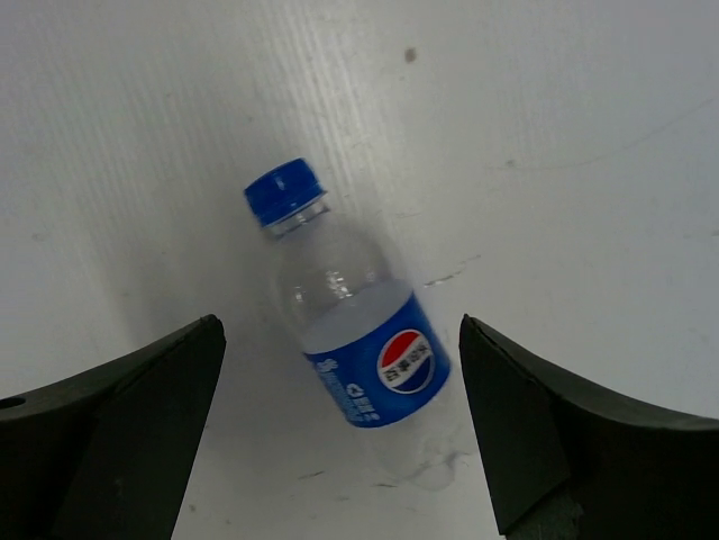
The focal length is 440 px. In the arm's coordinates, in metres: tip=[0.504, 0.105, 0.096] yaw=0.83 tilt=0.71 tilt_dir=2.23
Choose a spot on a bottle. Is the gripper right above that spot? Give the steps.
Bottle: at (355, 315)
Going straight down, the gripper lands at: (332, 300)
Error right in the image: about 0.009 m
Error up in the image: about -0.005 m
Image right, in the arm's axes = (cos(yaw), sin(yaw)) = (cos(0.83), sin(0.83)) = (0.675, 0.738)
Image up, in the arm's axes = (-sin(yaw), cos(yaw)) = (-0.738, 0.675)
Move = error right * image right + error up * image up = 0.009 * (0.675, 0.738) + (-0.005) * (-0.738, 0.675) = (0.010, 0.003) m
Target = tip + move = (0.504, 0.105) + (0.010, 0.003) = (0.514, 0.108) m
Distance to move = sqrt(0.010^2 + 0.003^2) = 0.010 m
Lined up (within 0.02 m)? 0.010 < 0.02, so yes
